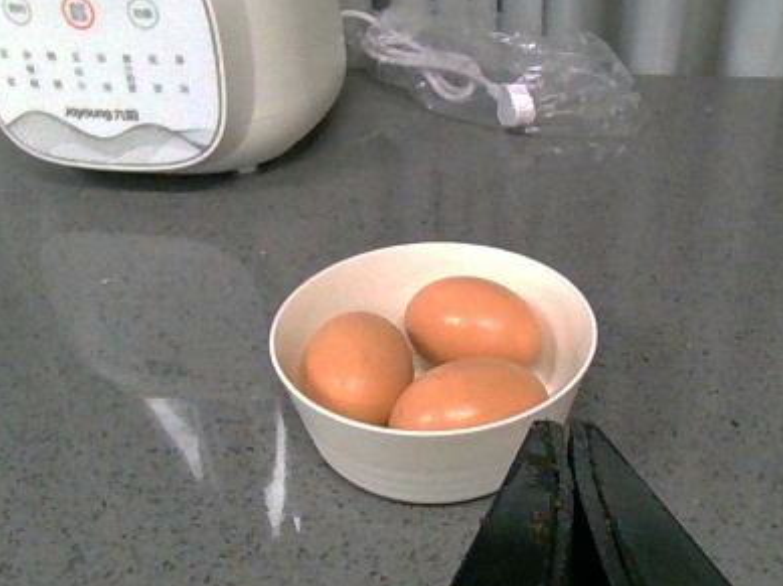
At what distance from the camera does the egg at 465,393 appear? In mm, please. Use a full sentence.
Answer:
Looking through the camera, the egg at 465,393 is about 267 millimetres away.
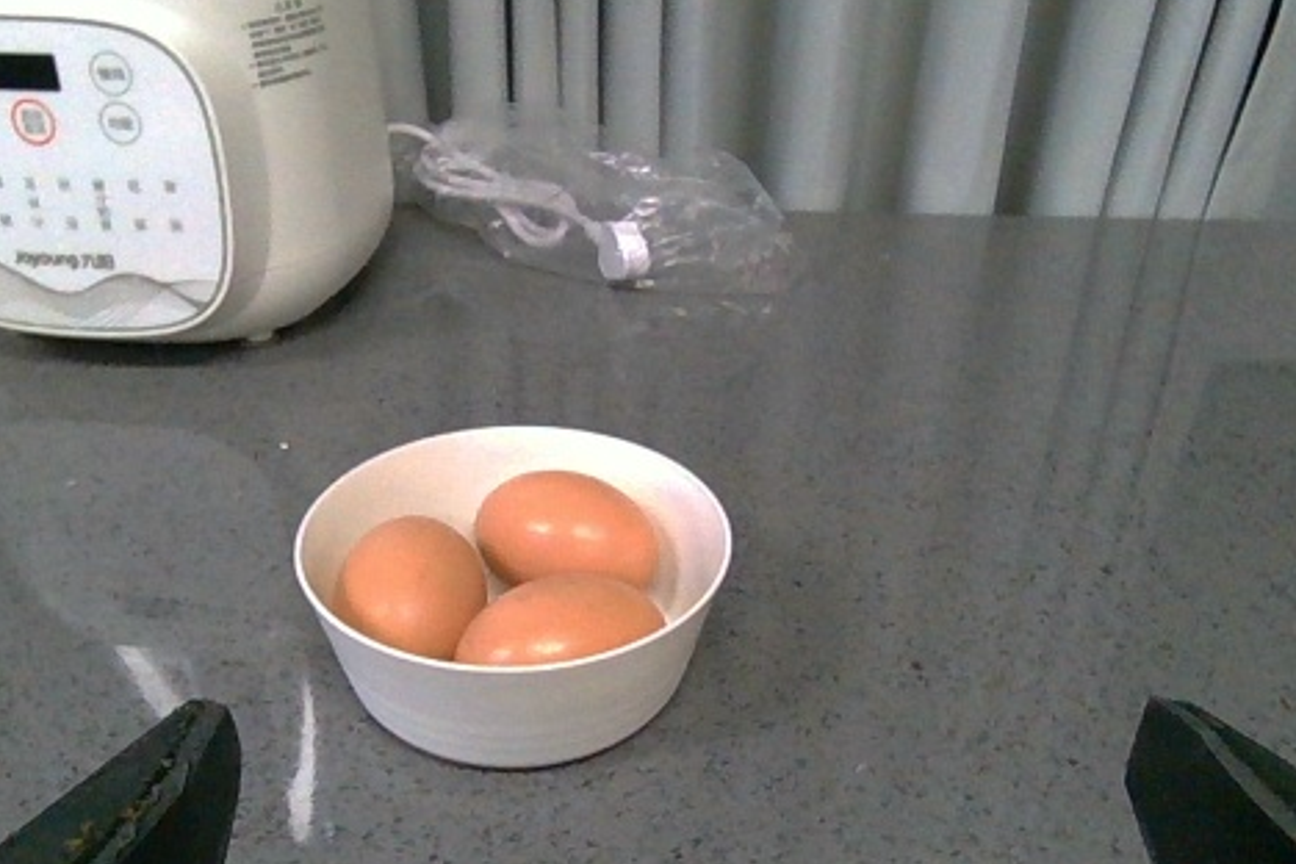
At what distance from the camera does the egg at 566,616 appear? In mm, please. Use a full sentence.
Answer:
Looking through the camera, the egg at 566,616 is about 277 millimetres away.
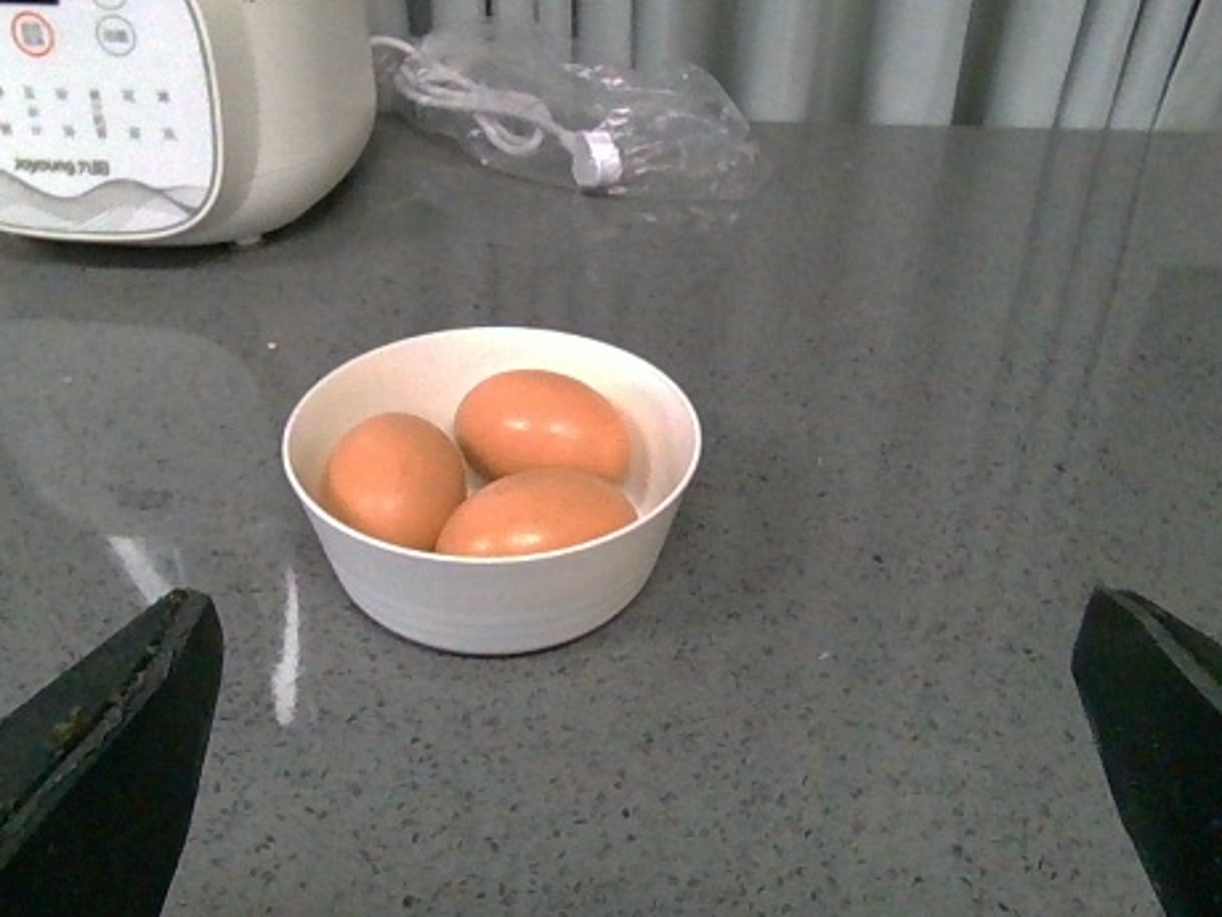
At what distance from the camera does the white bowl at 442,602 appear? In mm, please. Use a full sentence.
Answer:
Looking through the camera, the white bowl at 442,602 is about 269 millimetres away.
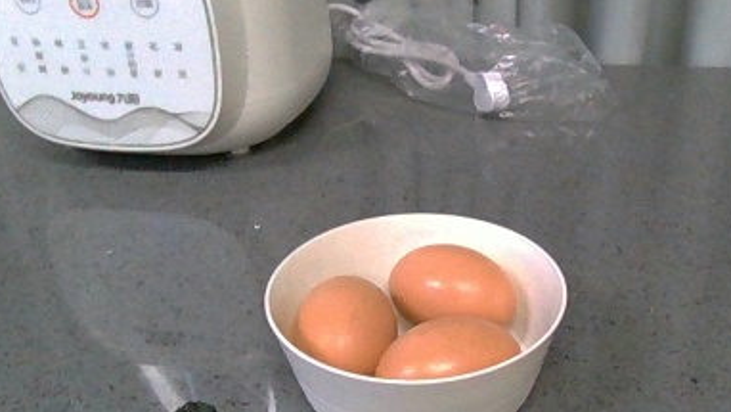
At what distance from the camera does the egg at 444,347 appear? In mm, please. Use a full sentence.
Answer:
Looking through the camera, the egg at 444,347 is about 276 millimetres away.
